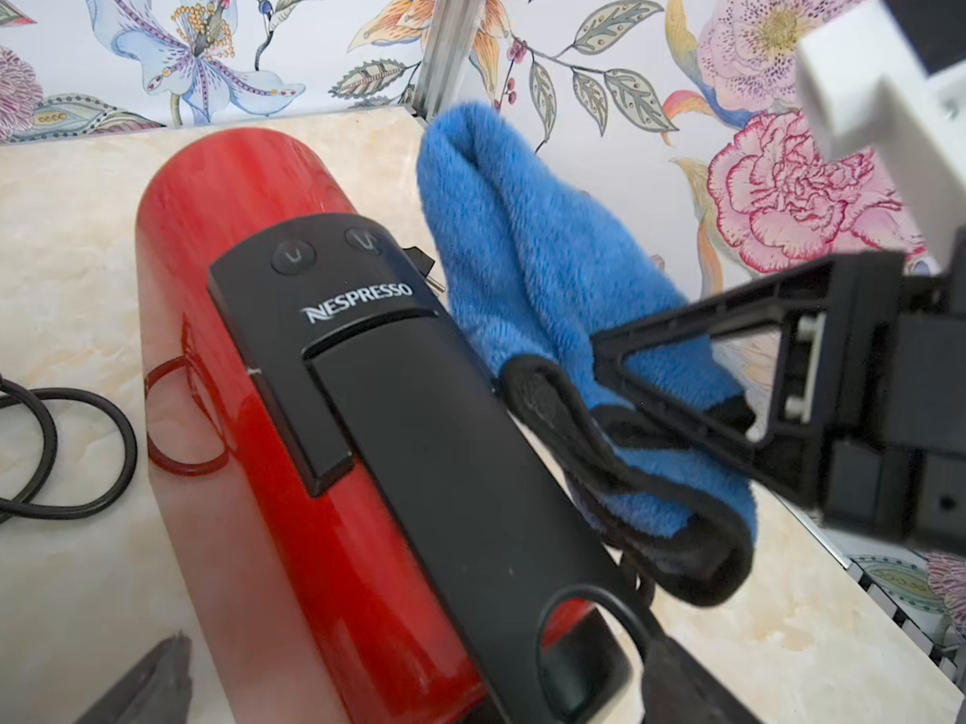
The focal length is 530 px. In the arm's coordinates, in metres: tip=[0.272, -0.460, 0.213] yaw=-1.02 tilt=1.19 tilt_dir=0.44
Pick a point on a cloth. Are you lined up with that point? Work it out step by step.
Cloth: pixel (521, 255)
Going straight down, the gripper lands at: (401, 687)
Offset right in the image: about 0.037 m
Offset up in the image: about 0.126 m
Image right, in the arm's axes = (cos(yaw), sin(yaw)) = (cos(-1.02), sin(-1.02)) = (0.523, -0.852)
Image up, in the arm's axes = (-sin(yaw), cos(yaw)) = (0.852, 0.523)
Move = offset right * image right + offset up * image up = 0.037 * (0.523, -0.852) + 0.126 * (0.852, 0.523) = (0.127, 0.034) m
Target = tip + move = (0.272, -0.460) + (0.127, 0.034) = (0.399, -0.426) m
Length of the move = sqrt(0.127^2 + 0.034^2) = 0.131 m
Lined up (within 0.02 m)? 0.131 >= 0.02, so no
